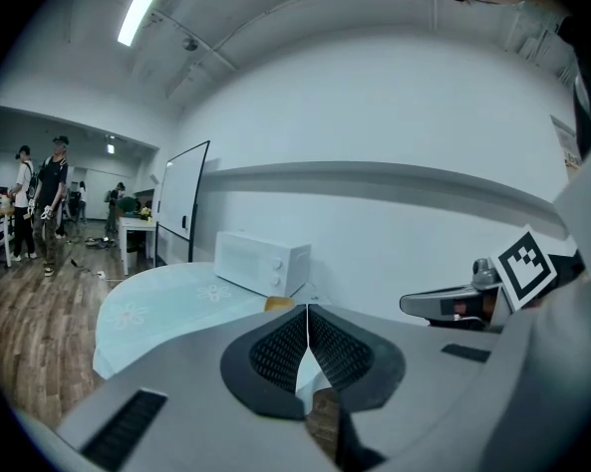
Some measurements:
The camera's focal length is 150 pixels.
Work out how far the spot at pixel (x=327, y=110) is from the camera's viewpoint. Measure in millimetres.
750 millimetres
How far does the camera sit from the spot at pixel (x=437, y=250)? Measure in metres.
0.615 metres
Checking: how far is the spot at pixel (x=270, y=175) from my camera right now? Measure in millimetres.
1126 millimetres
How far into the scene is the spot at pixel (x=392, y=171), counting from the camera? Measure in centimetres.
68.9 centimetres
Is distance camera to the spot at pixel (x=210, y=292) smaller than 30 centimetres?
no
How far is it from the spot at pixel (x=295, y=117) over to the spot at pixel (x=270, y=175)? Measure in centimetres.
46.8 centimetres
